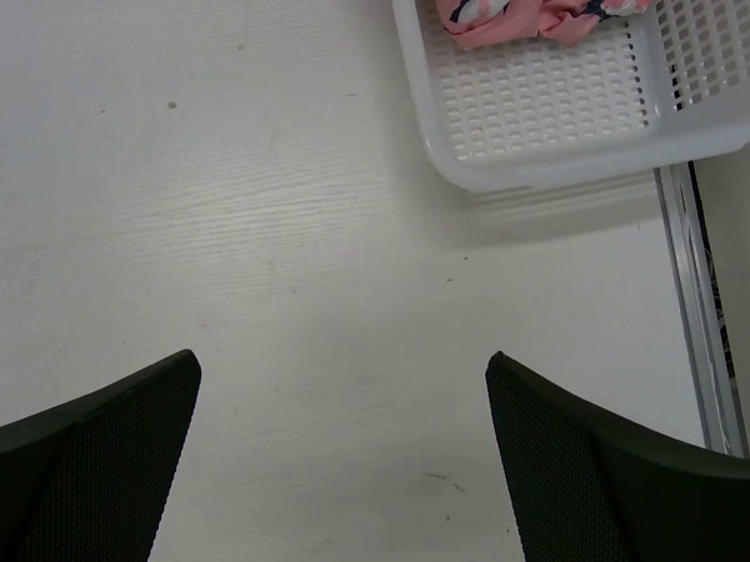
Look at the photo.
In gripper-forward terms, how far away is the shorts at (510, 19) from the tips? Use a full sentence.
To be level with the shorts at (510, 19), the gripper must still advance 0.317 meters.
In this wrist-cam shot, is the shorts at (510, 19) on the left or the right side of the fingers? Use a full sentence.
Horizontally, the shorts at (510, 19) is offset from the gripper to the right.
